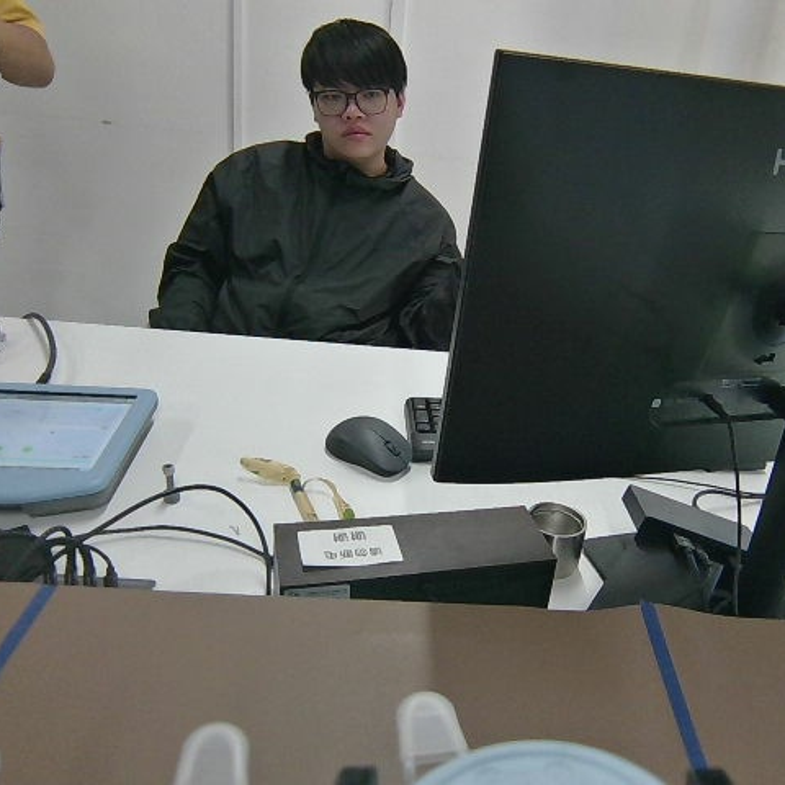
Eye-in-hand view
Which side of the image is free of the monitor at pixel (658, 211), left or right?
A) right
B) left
B
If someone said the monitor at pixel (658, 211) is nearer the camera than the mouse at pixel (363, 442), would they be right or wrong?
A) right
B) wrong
A
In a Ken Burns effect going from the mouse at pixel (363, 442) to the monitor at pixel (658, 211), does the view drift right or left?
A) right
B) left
A
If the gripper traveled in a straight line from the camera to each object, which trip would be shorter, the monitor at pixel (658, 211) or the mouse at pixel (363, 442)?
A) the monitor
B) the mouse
A
